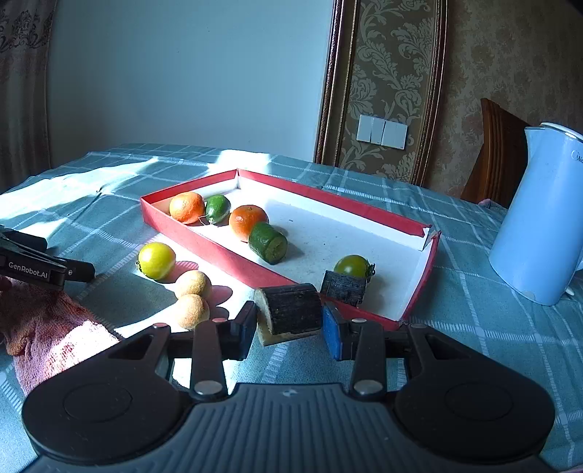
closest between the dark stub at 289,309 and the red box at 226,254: the dark stub
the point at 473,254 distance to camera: 34 centimeters
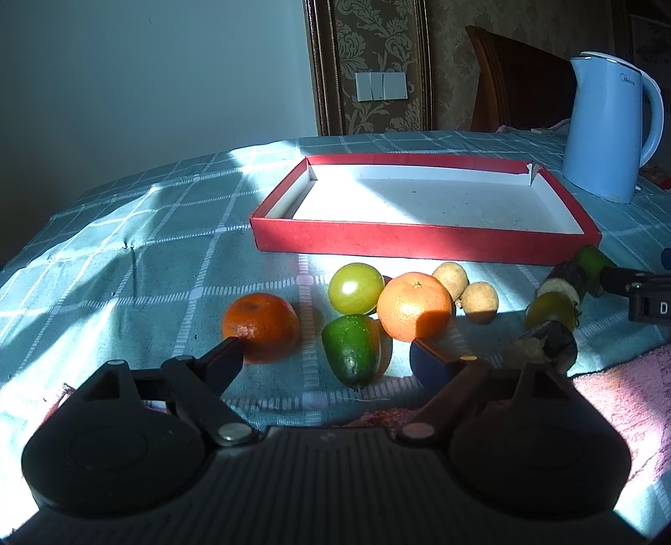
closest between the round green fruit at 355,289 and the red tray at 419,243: the round green fruit
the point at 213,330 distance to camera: 20 centimeters
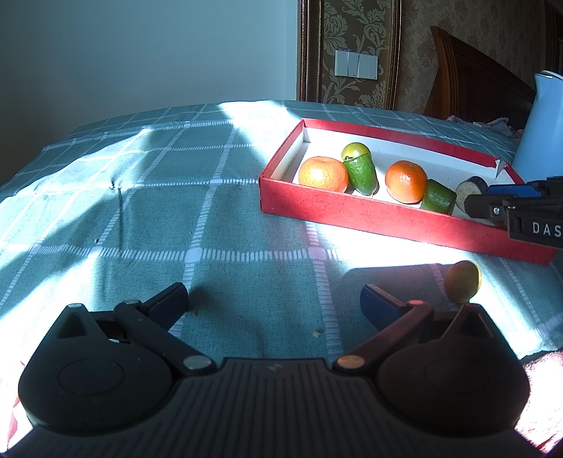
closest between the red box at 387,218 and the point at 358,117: the red box at 387,218
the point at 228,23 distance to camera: 62 centimeters
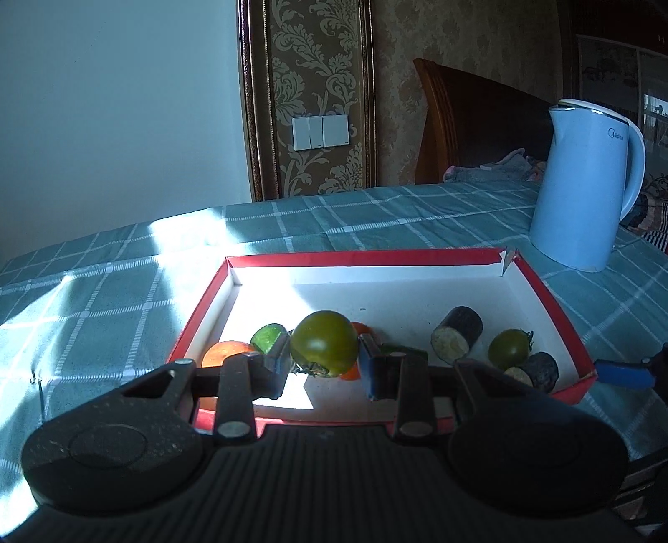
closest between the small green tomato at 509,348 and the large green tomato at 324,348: the large green tomato
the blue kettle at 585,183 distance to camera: 30 centimeters
